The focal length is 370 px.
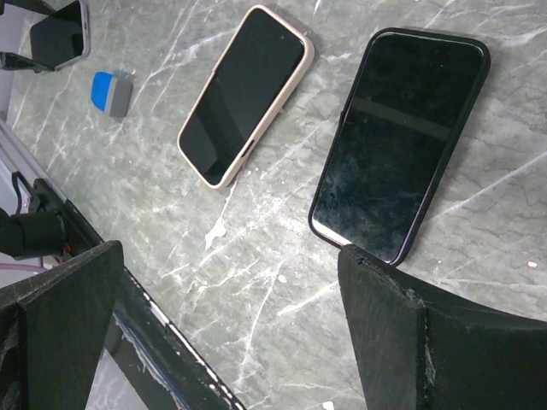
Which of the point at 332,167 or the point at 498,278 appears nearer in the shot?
the point at 498,278

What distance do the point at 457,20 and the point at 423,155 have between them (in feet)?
0.281

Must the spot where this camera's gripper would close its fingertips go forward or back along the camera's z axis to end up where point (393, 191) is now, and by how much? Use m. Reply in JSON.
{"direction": "forward", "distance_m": 0.105}

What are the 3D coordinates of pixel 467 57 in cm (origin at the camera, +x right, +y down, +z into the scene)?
(11.3, -8.6, 22.4)

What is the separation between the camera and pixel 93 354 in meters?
0.117

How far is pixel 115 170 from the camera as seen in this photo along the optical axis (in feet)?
1.450

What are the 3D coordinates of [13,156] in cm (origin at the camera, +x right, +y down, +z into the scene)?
(-44.7, -8.3, 59.9)

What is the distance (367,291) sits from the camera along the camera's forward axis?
4.50 inches

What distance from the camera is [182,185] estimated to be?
1.243ft

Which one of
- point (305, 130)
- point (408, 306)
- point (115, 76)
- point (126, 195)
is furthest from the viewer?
point (126, 195)

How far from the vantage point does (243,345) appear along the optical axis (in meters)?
0.347

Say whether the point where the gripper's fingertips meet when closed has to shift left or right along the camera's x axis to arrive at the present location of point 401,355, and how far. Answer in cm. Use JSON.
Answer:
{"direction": "right", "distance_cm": 4.8}

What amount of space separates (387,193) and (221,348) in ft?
0.733

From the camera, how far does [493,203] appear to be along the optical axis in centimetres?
23.2

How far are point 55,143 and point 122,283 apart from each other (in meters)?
0.241

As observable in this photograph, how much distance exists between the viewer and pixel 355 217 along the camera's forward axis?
26.8 cm

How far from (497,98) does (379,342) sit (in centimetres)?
18.9

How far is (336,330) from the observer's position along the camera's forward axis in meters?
0.294

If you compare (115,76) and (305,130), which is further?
(115,76)

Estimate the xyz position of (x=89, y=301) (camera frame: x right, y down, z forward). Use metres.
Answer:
(-0.059, 0.031, 0.114)

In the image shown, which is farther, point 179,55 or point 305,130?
point 179,55

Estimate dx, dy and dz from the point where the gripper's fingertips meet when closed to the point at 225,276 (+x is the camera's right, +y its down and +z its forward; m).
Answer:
(-0.030, 0.050, 0.206)

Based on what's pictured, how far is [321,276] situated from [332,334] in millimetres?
46

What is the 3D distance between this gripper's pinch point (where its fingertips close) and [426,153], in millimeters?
154

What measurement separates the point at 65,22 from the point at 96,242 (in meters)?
0.298

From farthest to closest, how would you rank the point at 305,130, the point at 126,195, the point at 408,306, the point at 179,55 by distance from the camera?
the point at 126,195, the point at 179,55, the point at 305,130, the point at 408,306

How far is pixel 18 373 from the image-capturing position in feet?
0.253
